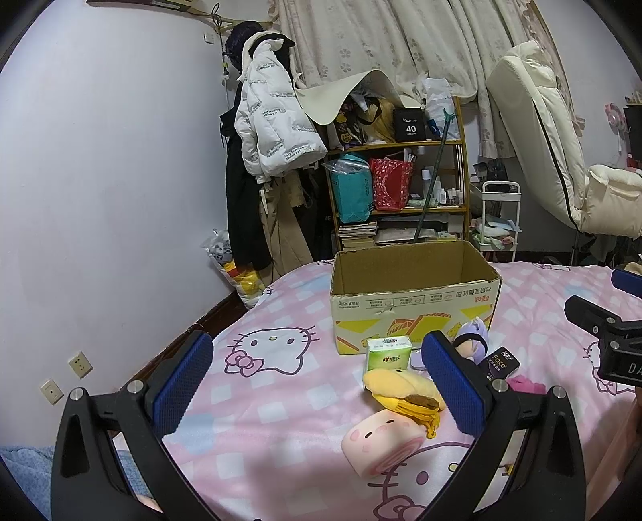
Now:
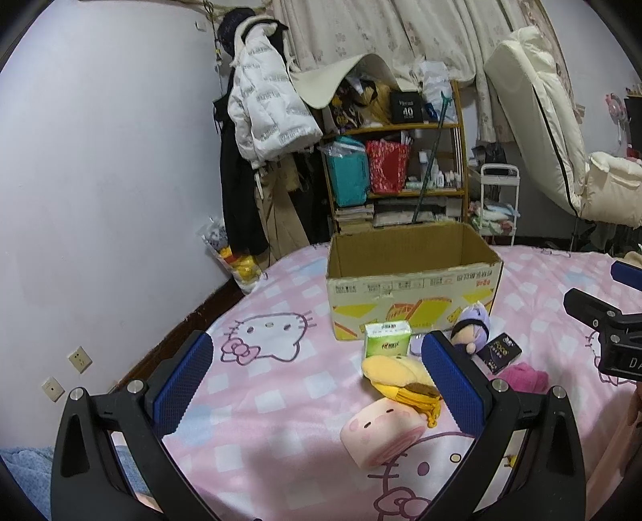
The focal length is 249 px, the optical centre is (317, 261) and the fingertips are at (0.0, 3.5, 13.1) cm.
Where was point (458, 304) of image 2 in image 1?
[457, 319]
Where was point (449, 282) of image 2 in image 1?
[448, 298]
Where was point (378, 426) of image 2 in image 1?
[379, 436]
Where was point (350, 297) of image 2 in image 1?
[353, 313]
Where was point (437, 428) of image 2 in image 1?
[436, 438]
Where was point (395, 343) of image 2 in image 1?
[396, 357]
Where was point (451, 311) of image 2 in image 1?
[451, 327]
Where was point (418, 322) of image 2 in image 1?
[418, 337]
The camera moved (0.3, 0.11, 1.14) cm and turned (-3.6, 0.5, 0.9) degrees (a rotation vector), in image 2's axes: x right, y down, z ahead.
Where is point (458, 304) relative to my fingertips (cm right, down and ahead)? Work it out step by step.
In image 1: (457, 319)
Lens distortion: too large to triangulate
Estimated depth ≈ 29.9 cm
Right of the camera ≈ 19.4 cm
Down from the camera ≈ 5.9 cm
Offset = (right, down, depth) - fingertips = (19.4, 5.9, 29.9) - (0.0, 3.5, 13.1) = (19.4, 2.4, 16.8) cm
Would the fingertips close on that exact spot? no
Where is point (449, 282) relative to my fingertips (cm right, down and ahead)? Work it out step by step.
In image 1: (448, 298)
Lens distortion: too large to triangulate
Estimated depth ≈ 28.2 cm
Right of the camera ≈ 16.6 cm
Down from the camera ≈ 2.7 cm
Offset = (right, down, depth) - fingertips = (16.6, 2.7, 28.2) - (0.0, 3.5, 13.1) = (16.6, -0.8, 15.1) cm
Would the fingertips close on that exact spot? no
